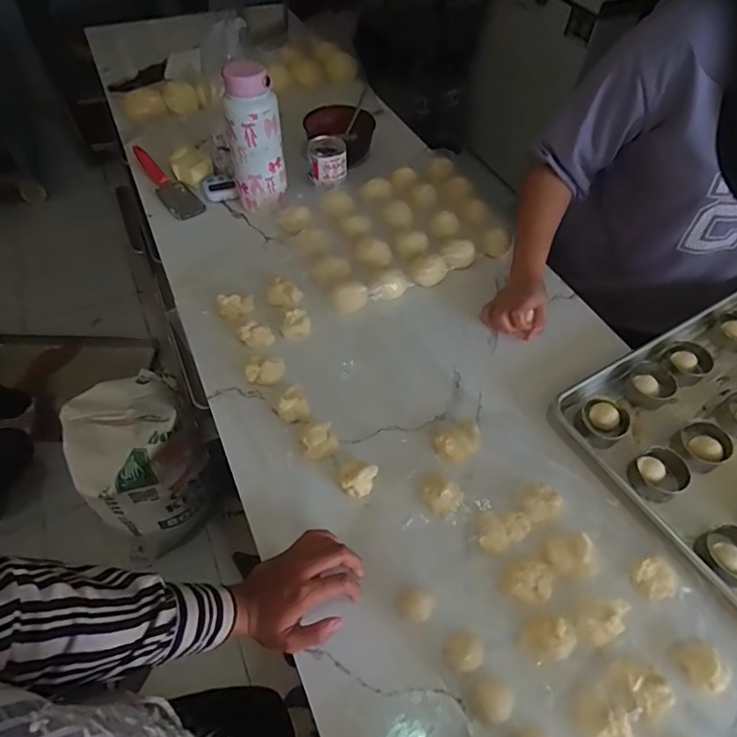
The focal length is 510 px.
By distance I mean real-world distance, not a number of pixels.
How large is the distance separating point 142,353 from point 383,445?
138.8 centimetres

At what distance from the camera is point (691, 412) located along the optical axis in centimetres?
69.4

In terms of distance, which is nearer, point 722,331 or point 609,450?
point 609,450

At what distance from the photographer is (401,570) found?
1.791 ft

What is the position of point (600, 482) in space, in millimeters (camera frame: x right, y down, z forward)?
(284, 139, 628)

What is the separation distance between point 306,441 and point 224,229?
1.606ft

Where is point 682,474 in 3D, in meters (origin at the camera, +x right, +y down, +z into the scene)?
(0.375, 0.127, 0.614)

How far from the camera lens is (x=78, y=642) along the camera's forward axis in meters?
0.379

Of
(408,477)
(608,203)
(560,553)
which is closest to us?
(560,553)

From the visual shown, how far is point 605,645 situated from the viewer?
512 millimetres

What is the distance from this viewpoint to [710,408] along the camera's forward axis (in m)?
0.694

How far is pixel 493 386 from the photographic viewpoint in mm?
726

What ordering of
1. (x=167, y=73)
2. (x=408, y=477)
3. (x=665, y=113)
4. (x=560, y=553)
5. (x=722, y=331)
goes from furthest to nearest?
(x=167, y=73) > (x=722, y=331) > (x=665, y=113) > (x=408, y=477) > (x=560, y=553)

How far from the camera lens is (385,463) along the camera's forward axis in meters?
0.635

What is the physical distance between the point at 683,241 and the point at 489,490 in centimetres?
48.9

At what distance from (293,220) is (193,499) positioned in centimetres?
72.6

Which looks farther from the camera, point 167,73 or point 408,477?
point 167,73

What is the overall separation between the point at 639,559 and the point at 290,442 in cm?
41.1

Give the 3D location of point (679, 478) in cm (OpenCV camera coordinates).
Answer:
(37.3, 13.2, 61.5)

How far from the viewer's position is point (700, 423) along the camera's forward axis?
0.664 metres

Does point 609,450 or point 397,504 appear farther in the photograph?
point 609,450

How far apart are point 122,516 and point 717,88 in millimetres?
1269

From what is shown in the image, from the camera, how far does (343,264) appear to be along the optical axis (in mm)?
817
